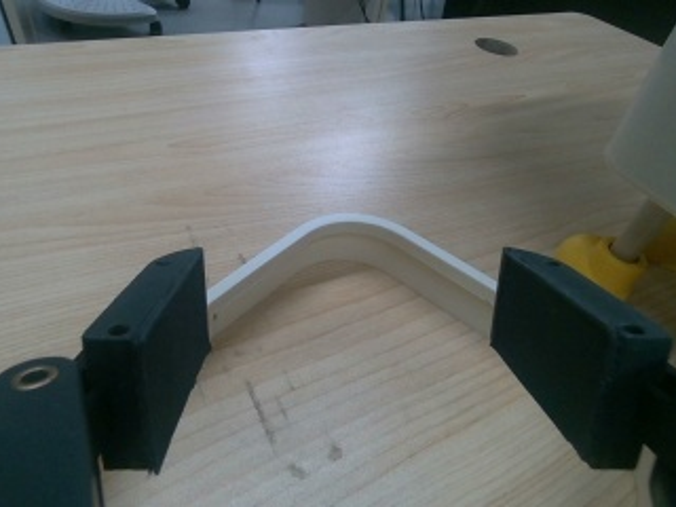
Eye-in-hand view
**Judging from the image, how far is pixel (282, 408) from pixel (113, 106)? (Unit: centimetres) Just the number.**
25.9

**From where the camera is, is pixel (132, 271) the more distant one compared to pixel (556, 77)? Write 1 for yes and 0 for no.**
0

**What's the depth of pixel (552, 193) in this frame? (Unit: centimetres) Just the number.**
33.0

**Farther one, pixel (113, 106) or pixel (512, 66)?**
pixel (512, 66)

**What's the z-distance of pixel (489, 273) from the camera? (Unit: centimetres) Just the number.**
26.1

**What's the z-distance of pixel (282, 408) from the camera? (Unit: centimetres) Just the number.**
18.4

